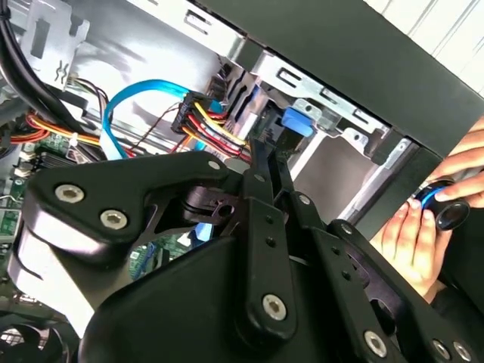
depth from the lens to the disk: 6.3 inches
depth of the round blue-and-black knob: 14.5 inches
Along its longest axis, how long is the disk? 0.7 inches
